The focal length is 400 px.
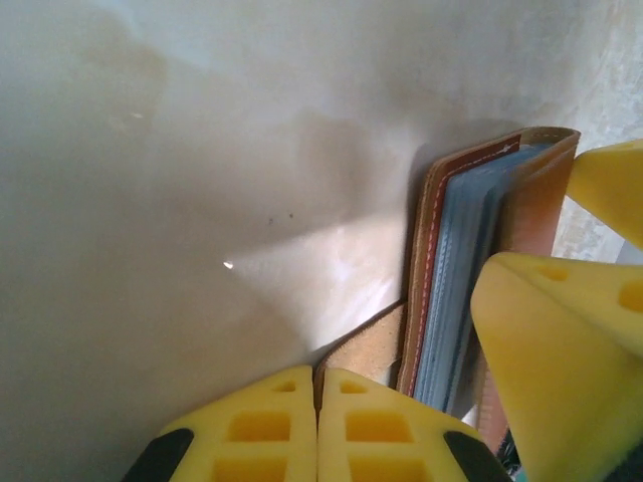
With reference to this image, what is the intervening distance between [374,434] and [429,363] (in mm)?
48

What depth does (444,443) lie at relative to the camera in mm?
61

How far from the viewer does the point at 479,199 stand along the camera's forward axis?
9.4 centimetres

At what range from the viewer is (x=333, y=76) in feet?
0.23

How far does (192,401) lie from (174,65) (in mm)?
56

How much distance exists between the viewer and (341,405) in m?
0.07

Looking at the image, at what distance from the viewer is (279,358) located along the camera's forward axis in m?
0.09

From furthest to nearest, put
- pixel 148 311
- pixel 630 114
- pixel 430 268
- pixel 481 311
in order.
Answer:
pixel 630 114 > pixel 430 268 > pixel 481 311 > pixel 148 311

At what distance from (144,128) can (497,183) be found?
3.07 inches

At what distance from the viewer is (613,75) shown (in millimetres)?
198

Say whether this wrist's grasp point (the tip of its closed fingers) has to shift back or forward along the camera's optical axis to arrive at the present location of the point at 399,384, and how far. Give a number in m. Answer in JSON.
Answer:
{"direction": "forward", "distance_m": 0.029}

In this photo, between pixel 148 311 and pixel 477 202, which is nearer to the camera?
pixel 148 311

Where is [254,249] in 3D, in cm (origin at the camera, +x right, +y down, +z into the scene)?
(-1.1, 0.1, 7.0)

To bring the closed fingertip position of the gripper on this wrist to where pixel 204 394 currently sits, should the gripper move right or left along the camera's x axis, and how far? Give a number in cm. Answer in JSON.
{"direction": "left", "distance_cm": 2.1}

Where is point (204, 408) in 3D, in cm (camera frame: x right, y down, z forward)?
(-2.0, 3.0, 7.1)

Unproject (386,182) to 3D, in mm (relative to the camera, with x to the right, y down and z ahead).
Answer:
(16, -14, 91)

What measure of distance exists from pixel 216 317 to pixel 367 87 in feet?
0.17

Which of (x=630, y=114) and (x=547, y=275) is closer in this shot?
(x=547, y=275)

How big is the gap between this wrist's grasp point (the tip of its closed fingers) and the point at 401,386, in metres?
0.04

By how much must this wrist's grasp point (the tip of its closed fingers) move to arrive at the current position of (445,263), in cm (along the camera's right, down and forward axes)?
(3.4, -2.9, 1.0)

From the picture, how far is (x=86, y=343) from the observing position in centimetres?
5.4

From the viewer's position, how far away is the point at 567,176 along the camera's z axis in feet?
0.42

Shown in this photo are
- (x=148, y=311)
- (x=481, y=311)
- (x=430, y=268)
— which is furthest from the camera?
(x=430, y=268)

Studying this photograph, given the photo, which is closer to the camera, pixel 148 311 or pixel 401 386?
pixel 148 311

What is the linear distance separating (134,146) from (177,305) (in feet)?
0.08

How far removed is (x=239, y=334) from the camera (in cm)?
7.4

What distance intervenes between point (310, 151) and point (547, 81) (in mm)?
116
